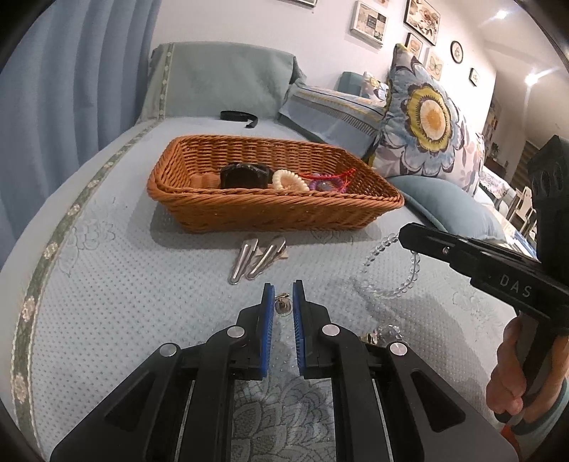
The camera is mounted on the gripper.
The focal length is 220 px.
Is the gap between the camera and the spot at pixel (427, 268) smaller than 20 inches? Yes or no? yes
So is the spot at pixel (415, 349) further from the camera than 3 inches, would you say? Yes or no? yes
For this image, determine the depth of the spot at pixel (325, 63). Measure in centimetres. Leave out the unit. 112
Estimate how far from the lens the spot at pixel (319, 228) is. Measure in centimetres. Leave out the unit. 26
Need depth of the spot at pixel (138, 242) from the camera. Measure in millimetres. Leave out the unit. 189
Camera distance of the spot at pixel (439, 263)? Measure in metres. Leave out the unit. 0.27
